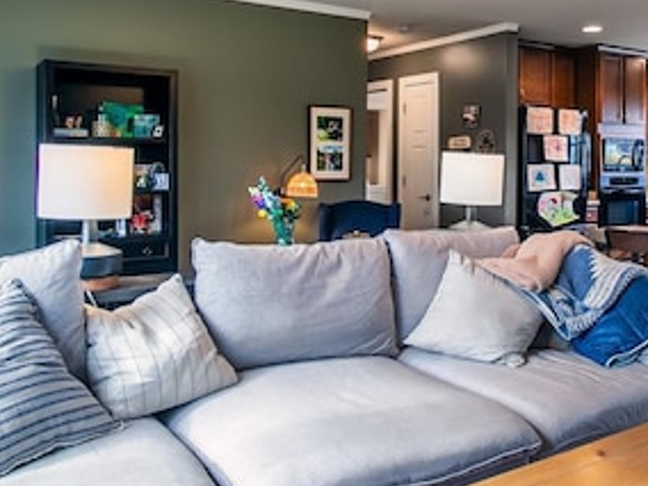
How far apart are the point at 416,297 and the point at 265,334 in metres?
0.70

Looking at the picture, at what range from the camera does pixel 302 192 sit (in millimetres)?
4341

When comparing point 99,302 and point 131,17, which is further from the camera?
point 131,17

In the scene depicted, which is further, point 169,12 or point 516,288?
point 169,12

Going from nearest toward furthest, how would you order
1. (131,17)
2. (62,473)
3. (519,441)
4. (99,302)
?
(62,473) < (519,441) < (99,302) < (131,17)

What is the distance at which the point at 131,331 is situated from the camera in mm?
2361

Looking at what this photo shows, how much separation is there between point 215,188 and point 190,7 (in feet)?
4.10

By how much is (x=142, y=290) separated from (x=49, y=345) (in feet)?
2.38

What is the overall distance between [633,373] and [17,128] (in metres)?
3.70

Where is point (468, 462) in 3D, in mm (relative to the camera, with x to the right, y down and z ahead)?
(417, 613, 2079)

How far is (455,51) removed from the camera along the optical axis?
6.51m

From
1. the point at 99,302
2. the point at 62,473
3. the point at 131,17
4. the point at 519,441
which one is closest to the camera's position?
the point at 62,473

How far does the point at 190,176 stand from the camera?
198 inches

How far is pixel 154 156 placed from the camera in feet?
15.8

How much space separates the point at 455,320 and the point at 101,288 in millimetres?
1360

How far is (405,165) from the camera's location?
7239 mm

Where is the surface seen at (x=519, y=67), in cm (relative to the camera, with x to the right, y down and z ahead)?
(179, -161, 635)

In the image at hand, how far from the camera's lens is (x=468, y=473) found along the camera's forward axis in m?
2.09

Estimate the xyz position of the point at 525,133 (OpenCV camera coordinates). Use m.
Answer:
(1.80, -0.97, 6.19)

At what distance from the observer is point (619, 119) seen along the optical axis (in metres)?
7.01

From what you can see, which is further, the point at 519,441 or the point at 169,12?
the point at 169,12

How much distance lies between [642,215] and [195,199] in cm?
460

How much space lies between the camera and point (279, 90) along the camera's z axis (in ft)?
17.4
